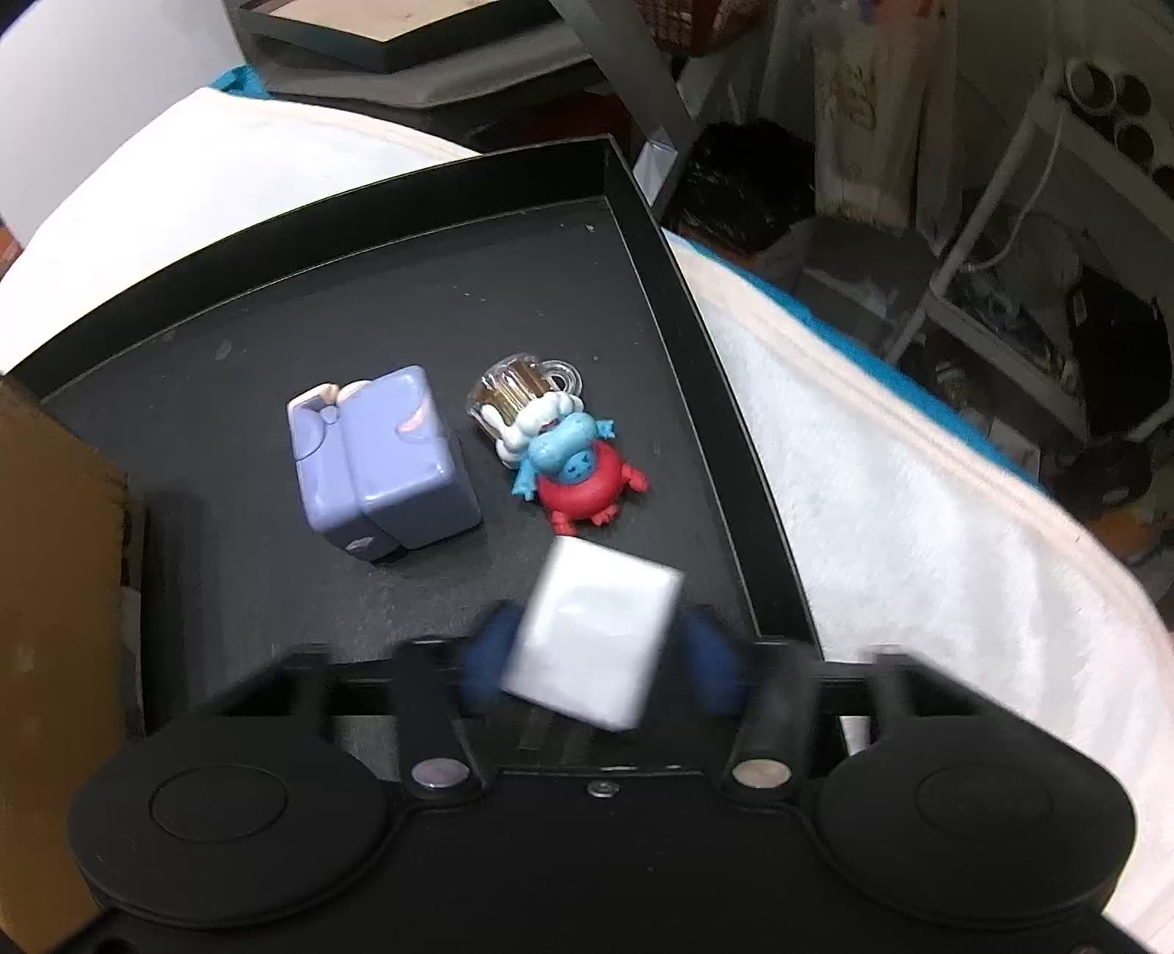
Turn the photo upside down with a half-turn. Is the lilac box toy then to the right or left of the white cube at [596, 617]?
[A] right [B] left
[A]

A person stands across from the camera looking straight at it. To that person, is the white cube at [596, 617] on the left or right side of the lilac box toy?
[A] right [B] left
[B]

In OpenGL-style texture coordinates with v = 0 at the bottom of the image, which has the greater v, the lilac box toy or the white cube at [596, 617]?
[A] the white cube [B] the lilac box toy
[B]

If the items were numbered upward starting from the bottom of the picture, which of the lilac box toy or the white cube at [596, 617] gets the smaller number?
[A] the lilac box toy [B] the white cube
[B]

